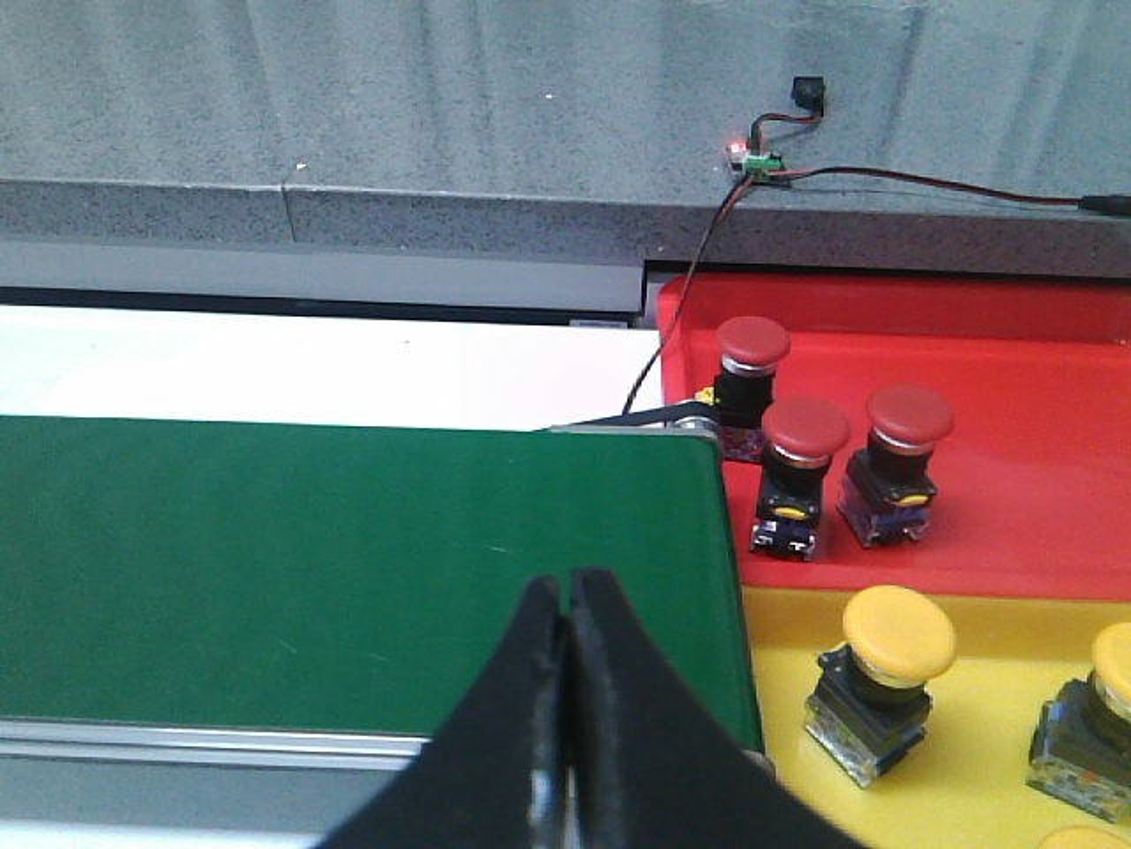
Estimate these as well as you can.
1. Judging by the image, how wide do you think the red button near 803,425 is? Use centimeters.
~3.7 centimeters
